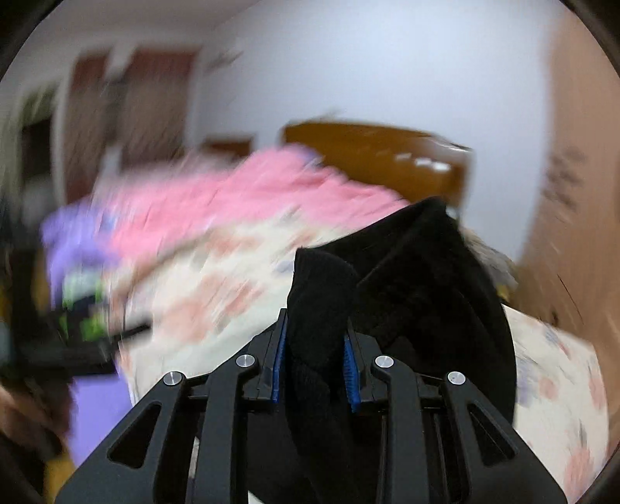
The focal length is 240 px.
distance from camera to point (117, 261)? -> The z-distance from the camera to point (117, 261) is 0.54 m.
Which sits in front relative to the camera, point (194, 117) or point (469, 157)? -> In the depth comparison of point (194, 117) and point (469, 157), the closer one is point (469, 157).
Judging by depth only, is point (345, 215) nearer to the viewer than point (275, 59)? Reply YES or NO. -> YES
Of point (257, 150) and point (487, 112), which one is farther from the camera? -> Measured from the camera, the farther of point (487, 112) and point (257, 150) is point (257, 150).
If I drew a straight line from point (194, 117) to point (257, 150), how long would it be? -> The estimated distance from point (257, 150) to point (194, 117) is 1.96 m.
